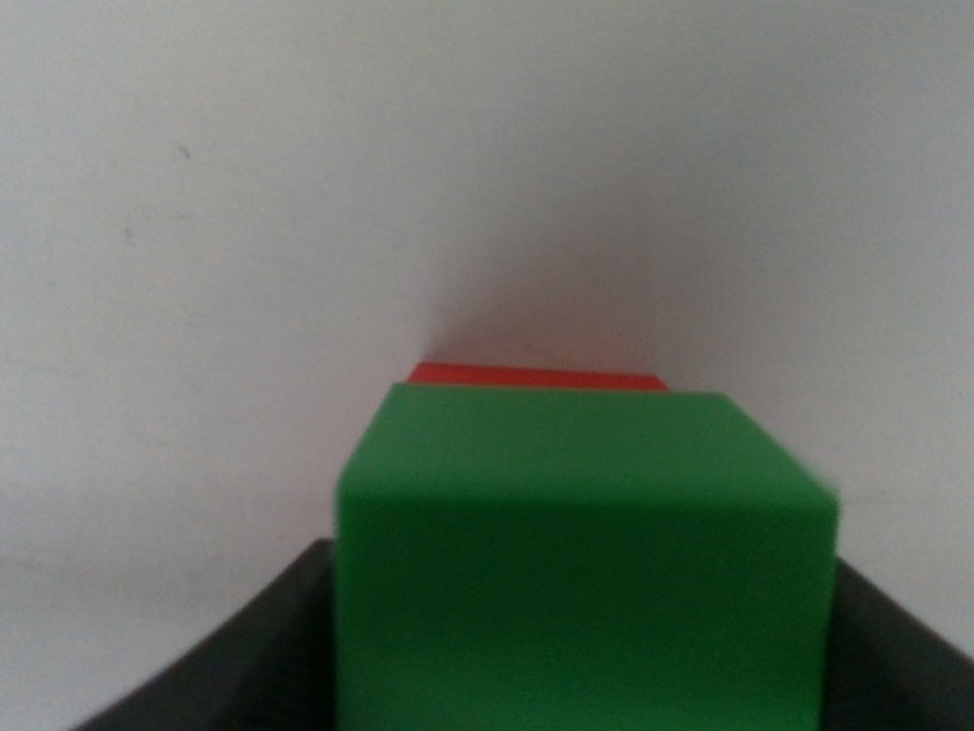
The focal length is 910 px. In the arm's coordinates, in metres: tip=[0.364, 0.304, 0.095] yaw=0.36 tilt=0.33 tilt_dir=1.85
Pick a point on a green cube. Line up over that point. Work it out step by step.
Green cube: at (585, 530)
Where the gripper would land: (554, 617)
Error right in the image ~ 0.002 m
Error up in the image ~ 0.016 m
Image right, in the arm's axes = (cos(yaw), sin(yaw)) = (cos(0.36), sin(0.36)) = (0.936, 0.352)
Image up, in the arm's axes = (-sin(yaw), cos(yaw)) = (-0.352, 0.936)
Move = error right * image right + error up * image up = 0.002 * (0.936, 0.352) + 0.016 * (-0.352, 0.936) = (-0.004, 0.016) m
Goal = tip + move = (0.364, 0.304) + (-0.004, 0.016) = (0.360, 0.320) m
Distance to move = sqrt((-0.004)**2 + 0.016**2) = 0.016 m
Lined up before moving (within 0.02 m)? 0.016 < 0.02, so yes
